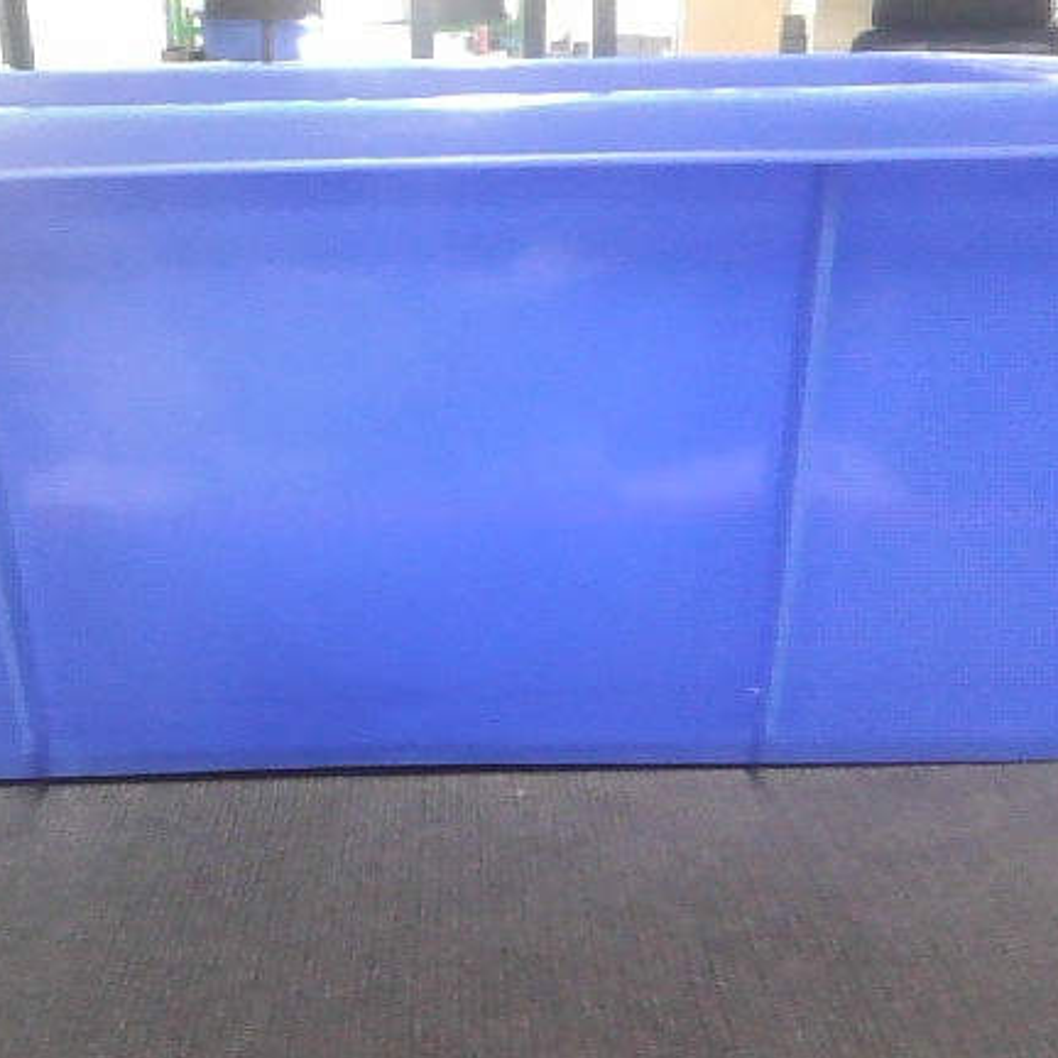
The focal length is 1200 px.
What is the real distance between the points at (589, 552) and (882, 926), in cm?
10.9
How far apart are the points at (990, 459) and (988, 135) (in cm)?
7.9
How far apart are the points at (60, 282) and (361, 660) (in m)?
0.116
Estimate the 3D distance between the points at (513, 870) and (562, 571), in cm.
7.5
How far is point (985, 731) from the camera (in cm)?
32.4
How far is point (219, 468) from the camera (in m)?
0.287
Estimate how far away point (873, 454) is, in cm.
29.2
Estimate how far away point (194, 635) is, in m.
0.307
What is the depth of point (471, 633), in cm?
30.7
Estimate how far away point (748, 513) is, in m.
0.295
